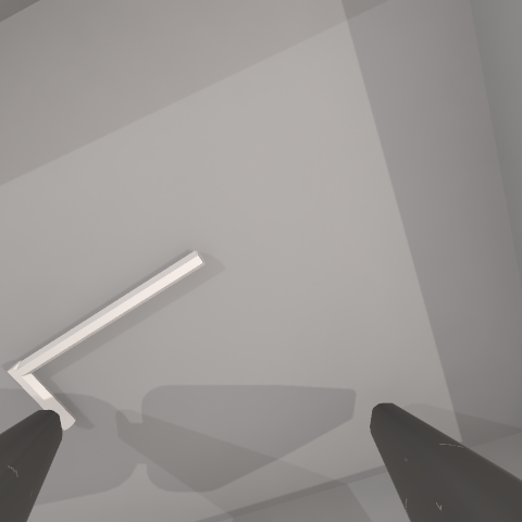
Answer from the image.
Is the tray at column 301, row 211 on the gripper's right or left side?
That's right.

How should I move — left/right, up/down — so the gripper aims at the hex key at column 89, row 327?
Translate 1.4 inches to the left and 1.1 inches up.

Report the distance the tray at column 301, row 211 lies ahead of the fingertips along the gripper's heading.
0.3 inches in the pointing direction.

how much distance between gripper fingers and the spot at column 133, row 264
The spot at column 133, row 264 is 2.0 inches away.

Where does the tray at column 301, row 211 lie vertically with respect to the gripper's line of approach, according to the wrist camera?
A correction of 2.4 inches up.

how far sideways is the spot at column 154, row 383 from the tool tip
Around 0.8 inches to the left.

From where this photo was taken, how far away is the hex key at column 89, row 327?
Looks like 3.7 inches.

